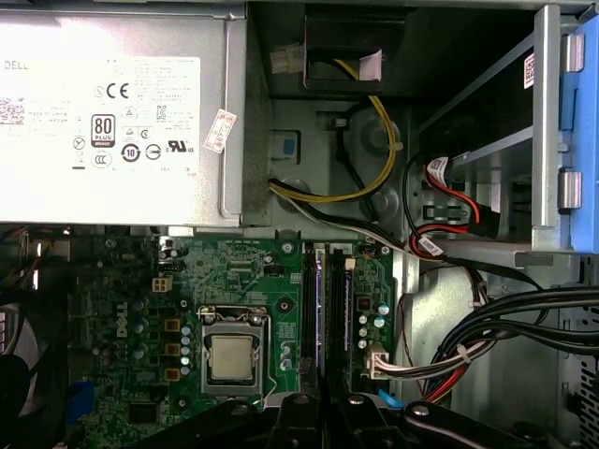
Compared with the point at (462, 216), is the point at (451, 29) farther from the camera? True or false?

false

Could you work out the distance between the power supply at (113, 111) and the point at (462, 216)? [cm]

roughly 24.4 cm

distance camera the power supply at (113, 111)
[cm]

roughly 13.4 cm

